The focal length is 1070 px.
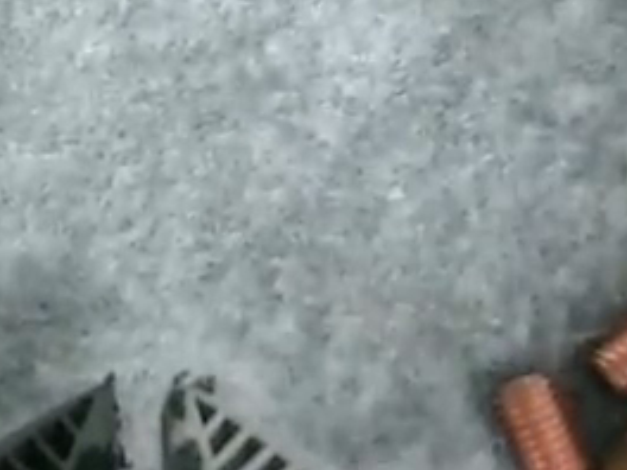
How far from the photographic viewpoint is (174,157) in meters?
0.161

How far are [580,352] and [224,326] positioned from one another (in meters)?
0.050

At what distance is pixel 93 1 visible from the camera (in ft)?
0.543

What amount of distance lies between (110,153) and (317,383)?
0.152 feet

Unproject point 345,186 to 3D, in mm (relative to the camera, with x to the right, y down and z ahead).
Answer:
(5, -7, 161)

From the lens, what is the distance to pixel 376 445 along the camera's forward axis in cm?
15.4

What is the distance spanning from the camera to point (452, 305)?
15.9 cm

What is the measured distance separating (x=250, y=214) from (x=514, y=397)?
0.045m

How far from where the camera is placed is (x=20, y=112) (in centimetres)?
16.1

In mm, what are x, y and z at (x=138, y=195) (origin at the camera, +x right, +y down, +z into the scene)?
(-26, -6, 159)

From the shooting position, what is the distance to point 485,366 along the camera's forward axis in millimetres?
157

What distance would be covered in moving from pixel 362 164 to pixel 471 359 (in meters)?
0.032

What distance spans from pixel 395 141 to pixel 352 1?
23 mm

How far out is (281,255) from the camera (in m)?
0.159

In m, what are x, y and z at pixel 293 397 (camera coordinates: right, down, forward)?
(-0.003, 0.023, 0.154)

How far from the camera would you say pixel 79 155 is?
0.160 metres

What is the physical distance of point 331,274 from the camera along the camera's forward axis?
158 millimetres

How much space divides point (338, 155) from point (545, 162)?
1.17 inches
